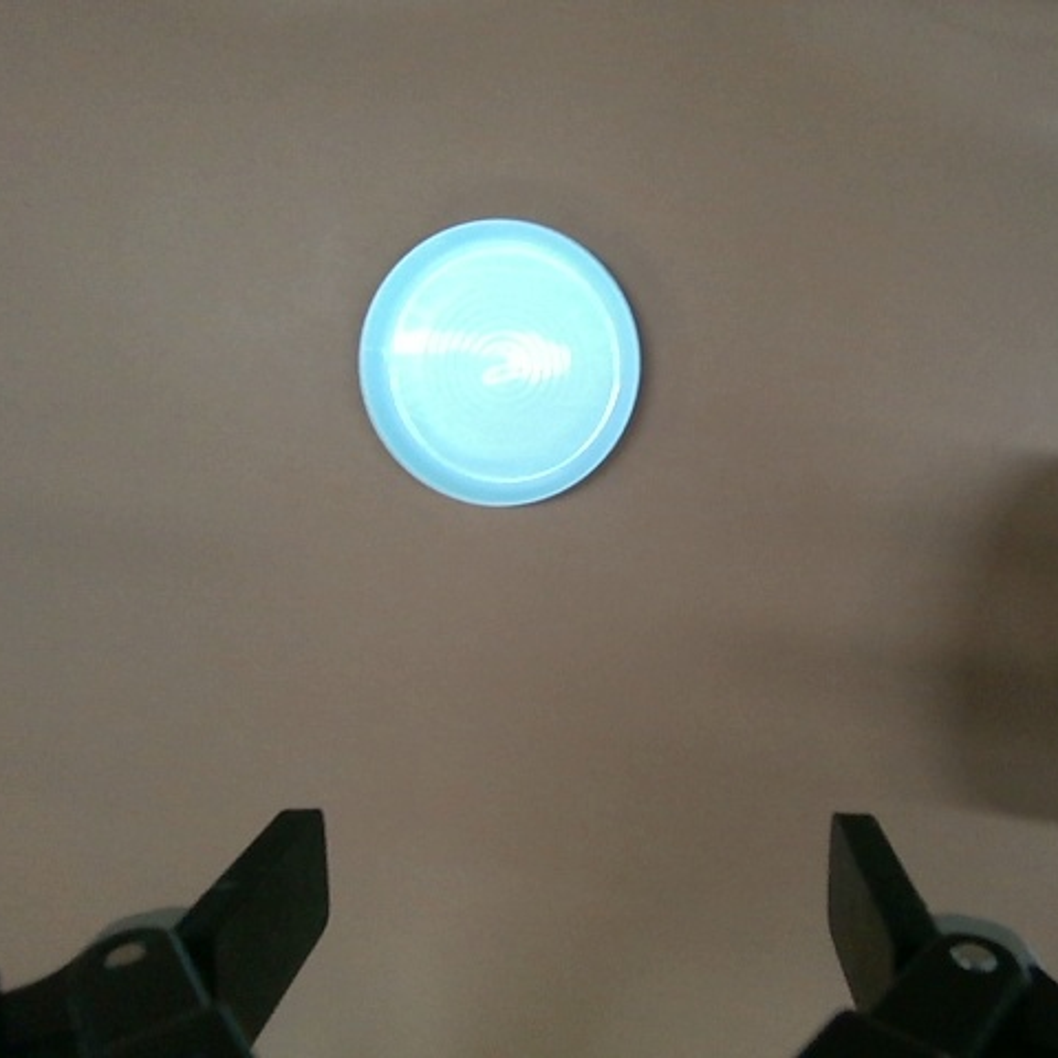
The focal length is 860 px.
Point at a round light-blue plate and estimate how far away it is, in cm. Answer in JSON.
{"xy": [501, 362], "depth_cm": 57.4}
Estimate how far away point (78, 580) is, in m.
0.616
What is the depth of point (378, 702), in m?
0.618
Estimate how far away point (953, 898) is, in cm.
61.9
